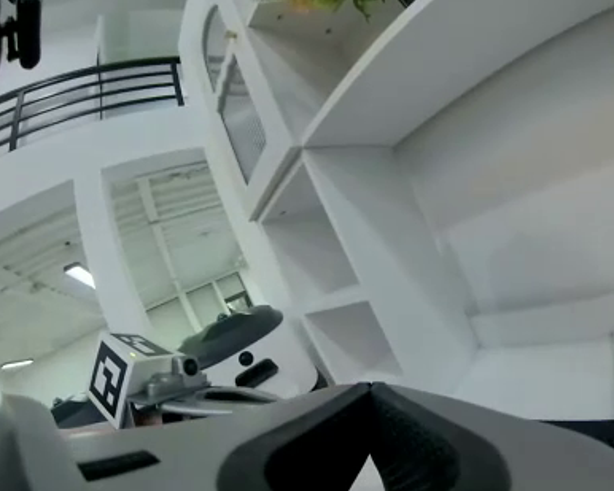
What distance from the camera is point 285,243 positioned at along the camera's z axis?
2.011 feet

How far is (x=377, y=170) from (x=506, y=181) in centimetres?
23.8

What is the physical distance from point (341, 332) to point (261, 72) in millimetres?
595

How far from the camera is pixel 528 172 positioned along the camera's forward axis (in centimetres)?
28.4

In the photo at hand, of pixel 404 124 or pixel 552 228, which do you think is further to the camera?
pixel 404 124

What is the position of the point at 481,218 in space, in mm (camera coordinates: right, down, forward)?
(323, -60, 378)

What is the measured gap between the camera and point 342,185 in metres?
0.387

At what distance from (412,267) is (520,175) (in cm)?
25.4

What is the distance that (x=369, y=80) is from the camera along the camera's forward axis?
257 mm

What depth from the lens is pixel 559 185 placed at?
0.806 feet

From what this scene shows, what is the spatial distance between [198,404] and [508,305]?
1.724 feet

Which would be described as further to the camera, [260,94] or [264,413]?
[260,94]

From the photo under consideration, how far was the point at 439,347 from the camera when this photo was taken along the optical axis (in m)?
0.370

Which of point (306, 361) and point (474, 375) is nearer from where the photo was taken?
point (474, 375)

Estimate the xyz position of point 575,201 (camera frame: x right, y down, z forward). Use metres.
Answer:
(0.404, -0.086, 0.228)

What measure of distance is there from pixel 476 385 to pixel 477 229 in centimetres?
30.4

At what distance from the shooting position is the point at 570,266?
248 millimetres

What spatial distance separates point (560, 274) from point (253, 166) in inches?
25.33

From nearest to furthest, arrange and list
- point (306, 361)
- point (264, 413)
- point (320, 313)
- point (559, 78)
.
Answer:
1. point (264, 413)
2. point (559, 78)
3. point (320, 313)
4. point (306, 361)

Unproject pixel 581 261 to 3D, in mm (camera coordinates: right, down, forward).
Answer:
(436, 13, 230)

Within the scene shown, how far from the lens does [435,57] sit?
233 millimetres

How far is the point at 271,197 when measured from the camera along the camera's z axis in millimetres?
510

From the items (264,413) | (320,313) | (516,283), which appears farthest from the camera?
(320,313)
